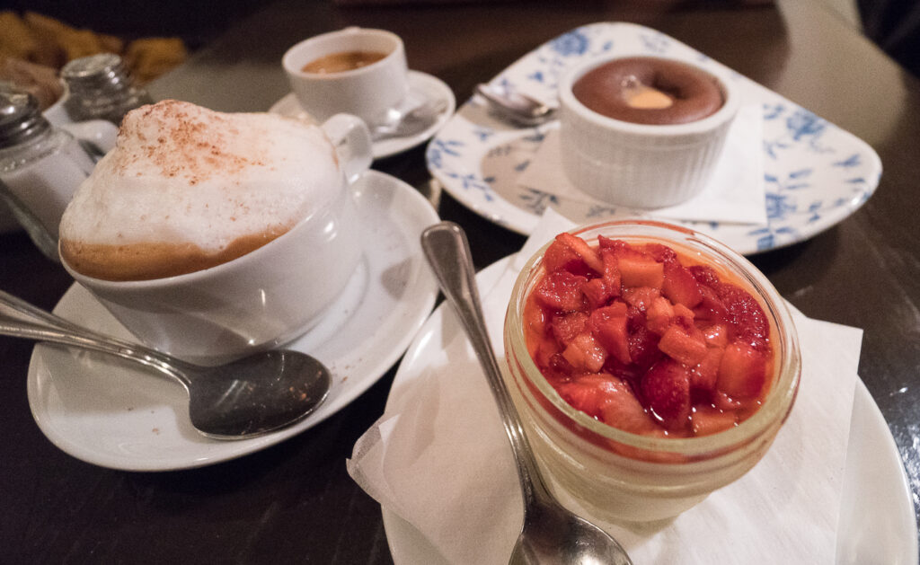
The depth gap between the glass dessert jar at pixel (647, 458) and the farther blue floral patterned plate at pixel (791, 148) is 17.0 cm.
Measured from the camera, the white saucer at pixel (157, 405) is 20.6 cm away.
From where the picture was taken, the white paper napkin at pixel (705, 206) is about 28.6 cm away.
